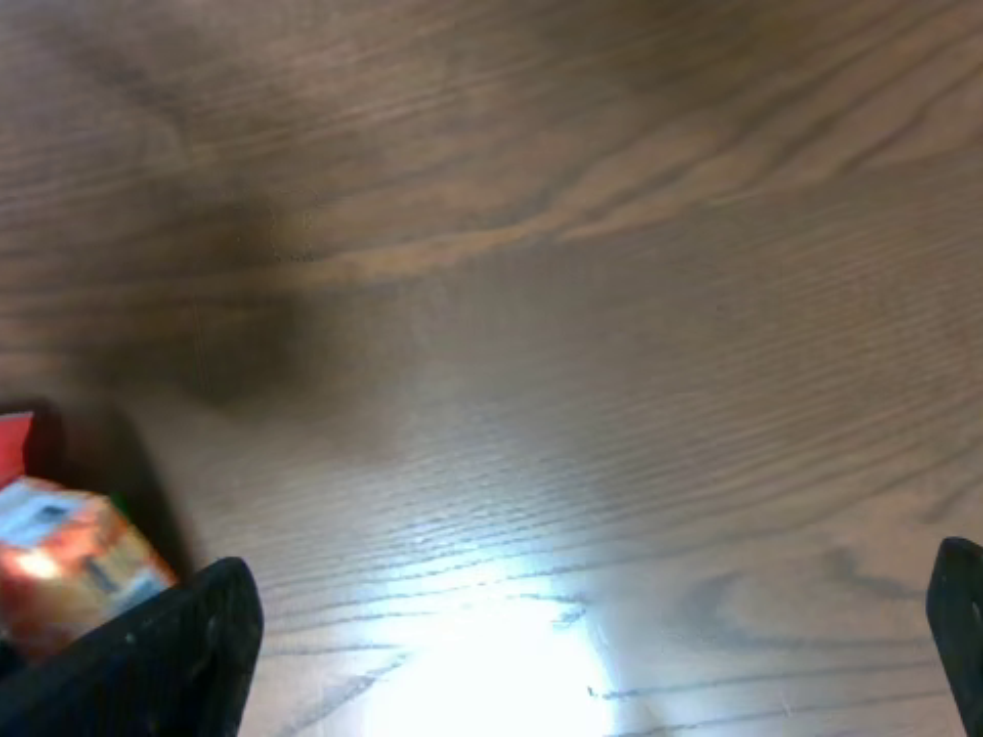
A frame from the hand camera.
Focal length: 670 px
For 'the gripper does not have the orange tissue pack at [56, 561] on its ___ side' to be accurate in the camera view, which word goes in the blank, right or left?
Right
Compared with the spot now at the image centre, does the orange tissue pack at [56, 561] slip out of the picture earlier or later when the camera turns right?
Earlier
